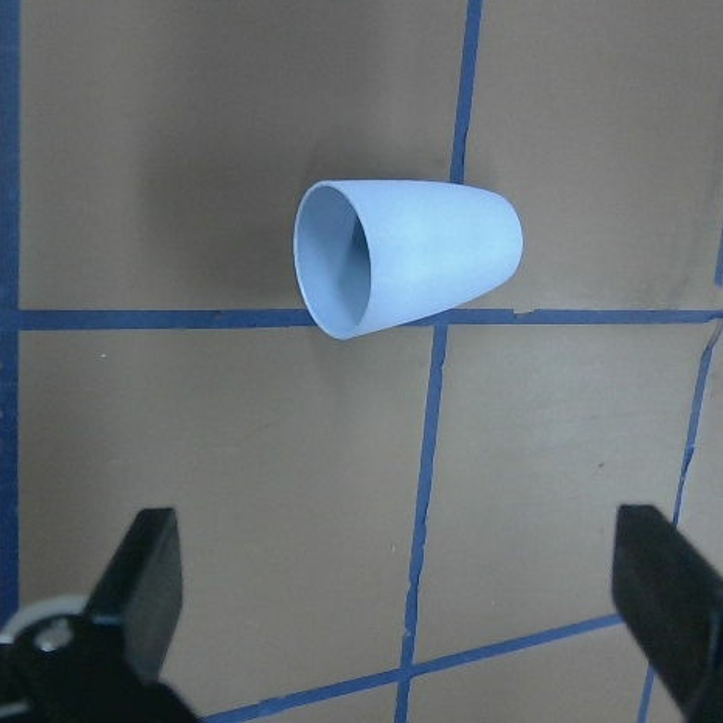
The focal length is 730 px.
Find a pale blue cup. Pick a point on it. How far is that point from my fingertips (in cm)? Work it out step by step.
Where the fingertips would meet: at (395, 525), depth ~ 15.9 cm
Pale blue cup: at (390, 253), depth ~ 34.6 cm
Forward = object depth - fingertip depth = 34.6 - 15.9 = 18.7 cm
Right of the fingertips ~ 1.1 cm
Down from the fingertips ~ -8.4 cm
Total distance = sqrt(forward**2 + right**2 + down**2) = sqrt(18.7**2 + 1.1**2 + (-8.4)**2) = 20.5 cm
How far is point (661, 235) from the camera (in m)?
0.519
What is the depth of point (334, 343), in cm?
42.5
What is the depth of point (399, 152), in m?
0.419
